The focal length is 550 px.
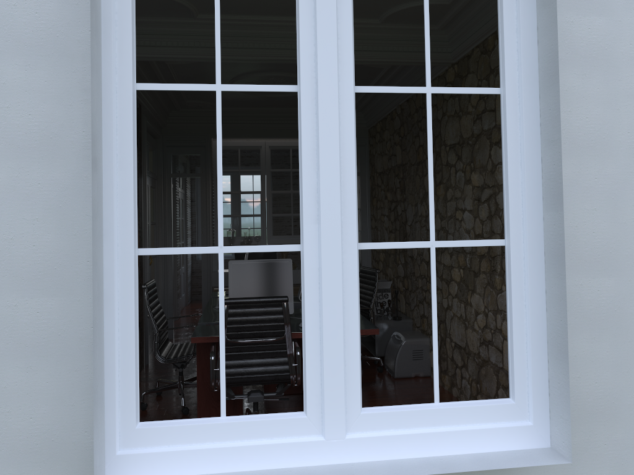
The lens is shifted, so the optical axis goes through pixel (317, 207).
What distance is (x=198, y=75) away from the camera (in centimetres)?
554

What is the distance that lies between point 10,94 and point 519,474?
7.44 ft

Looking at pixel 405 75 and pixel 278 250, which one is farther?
pixel 405 75

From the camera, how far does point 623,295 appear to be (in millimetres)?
2123

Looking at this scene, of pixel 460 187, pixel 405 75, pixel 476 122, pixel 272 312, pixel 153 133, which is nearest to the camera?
pixel 272 312

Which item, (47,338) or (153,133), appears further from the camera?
(153,133)

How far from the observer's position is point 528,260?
6.34 feet

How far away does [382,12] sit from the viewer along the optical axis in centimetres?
396

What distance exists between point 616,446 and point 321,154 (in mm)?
1593

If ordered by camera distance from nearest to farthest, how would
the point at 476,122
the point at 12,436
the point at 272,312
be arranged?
1. the point at 12,436
2. the point at 272,312
3. the point at 476,122

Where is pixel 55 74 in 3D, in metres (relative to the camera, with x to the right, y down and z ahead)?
(-0.90, -0.45, 1.88)

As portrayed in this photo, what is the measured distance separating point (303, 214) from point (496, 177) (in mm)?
2328

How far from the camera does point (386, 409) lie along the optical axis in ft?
6.15

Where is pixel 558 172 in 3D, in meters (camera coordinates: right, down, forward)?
(0.81, -0.11, 1.85)

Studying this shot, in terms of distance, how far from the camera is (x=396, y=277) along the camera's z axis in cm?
636

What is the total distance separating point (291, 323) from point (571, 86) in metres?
2.68

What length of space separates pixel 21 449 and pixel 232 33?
3194 millimetres

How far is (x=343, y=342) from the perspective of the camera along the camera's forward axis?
1839mm

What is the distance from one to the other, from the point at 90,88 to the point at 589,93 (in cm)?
186

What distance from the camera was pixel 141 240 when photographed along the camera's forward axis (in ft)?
18.9

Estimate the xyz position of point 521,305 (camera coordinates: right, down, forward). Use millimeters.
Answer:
(724, 351, 1940)

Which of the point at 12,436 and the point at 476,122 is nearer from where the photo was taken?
the point at 12,436

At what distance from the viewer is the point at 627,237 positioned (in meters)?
2.13
